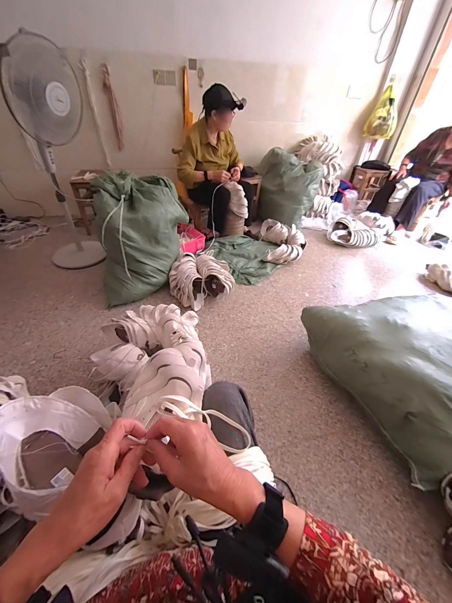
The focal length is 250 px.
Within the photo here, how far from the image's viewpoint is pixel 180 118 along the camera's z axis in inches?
76.62

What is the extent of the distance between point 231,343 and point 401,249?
5.815 feet

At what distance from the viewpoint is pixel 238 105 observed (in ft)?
4.92

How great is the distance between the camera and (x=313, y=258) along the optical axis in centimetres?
190.2

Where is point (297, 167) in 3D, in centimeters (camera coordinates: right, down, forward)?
(60.2, -112.7, 208.0)

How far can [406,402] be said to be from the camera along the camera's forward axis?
81.2 centimetres

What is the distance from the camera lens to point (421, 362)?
85.2 centimetres

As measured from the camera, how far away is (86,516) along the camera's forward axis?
0.25 metres

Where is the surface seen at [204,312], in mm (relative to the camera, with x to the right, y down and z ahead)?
(-124, 63, 1402)

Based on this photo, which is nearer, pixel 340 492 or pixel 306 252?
pixel 340 492

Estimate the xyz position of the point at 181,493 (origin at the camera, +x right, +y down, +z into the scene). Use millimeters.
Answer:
(-81, 350, 448)

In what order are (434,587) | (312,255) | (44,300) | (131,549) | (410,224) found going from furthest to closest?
(410,224) → (312,255) → (44,300) → (434,587) → (131,549)

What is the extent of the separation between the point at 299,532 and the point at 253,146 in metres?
2.83

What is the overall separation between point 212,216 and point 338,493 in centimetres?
165.4

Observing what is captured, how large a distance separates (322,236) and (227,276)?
122.3cm

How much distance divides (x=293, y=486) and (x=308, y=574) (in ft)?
2.20

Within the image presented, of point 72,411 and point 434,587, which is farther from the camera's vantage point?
point 434,587

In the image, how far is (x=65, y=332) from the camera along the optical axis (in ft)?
4.04

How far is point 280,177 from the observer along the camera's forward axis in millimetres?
2102

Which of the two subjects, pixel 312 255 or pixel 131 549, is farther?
pixel 312 255

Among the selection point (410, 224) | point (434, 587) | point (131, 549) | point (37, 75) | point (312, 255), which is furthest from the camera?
point (410, 224)

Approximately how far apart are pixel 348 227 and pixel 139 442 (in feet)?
7.46

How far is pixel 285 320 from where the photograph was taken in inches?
54.87
